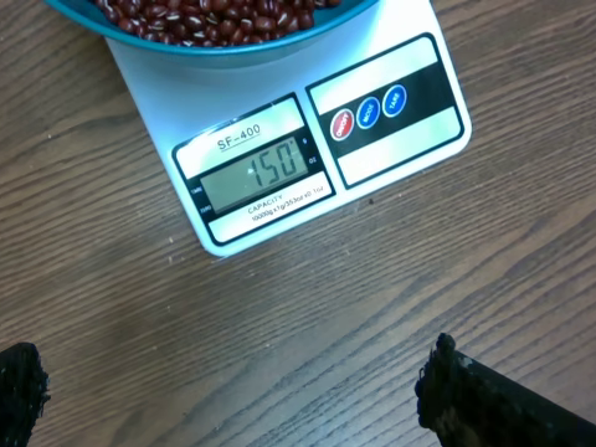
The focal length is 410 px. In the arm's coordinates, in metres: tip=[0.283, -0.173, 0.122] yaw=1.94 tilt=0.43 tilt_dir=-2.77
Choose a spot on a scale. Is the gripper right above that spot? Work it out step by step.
Scale: at (287, 134)
Spot straight below the gripper: (239, 279)
Offset right in the picture: about 0.022 m
Offset up in the picture: about 0.076 m
Picture right, in the arm's axes = (cos(yaw), sin(yaw)) = (cos(1.94), sin(1.94)) = (-0.361, 0.933)
Picture up, in the arm's axes = (-sin(yaw), cos(yaw)) = (-0.933, -0.361)
Move = offset right * picture right + offset up * picture up = 0.022 * (-0.361, 0.933) + 0.076 * (-0.933, -0.361) = (-0.079, -0.007) m
Target = tip + move = (0.283, -0.173) + (-0.079, -0.007) = (0.204, -0.180) m
Length of the move = sqrt((-0.079)^2 + (-0.007)^2) = 0.079 m
Lined up (within 0.02 m)? 0.079 >= 0.02, so no
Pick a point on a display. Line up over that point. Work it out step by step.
Display: at (273, 165)
Spot straight below the gripper: (239, 279)
Offset right in the picture: about 0.016 m
Offset up in the picture: about 0.061 m
Picture right, in the arm's axes = (cos(yaw), sin(yaw)) = (cos(1.94), sin(1.94)) = (-0.361, 0.933)
Picture up, in the arm's axes = (-sin(yaw), cos(yaw)) = (-0.933, -0.361)
Move = offset right * picture right + offset up * picture up = 0.016 * (-0.361, 0.933) + 0.061 * (-0.933, -0.361) = (-0.063, -0.007) m
Target = tip + move = (0.283, -0.173) + (-0.063, -0.007) = (0.220, -0.180) m
Length of the move = sqrt((-0.063)^2 + (-0.007)^2) = 0.063 m
Already lined up (within 0.02 m)? 0.063 >= 0.02, so no
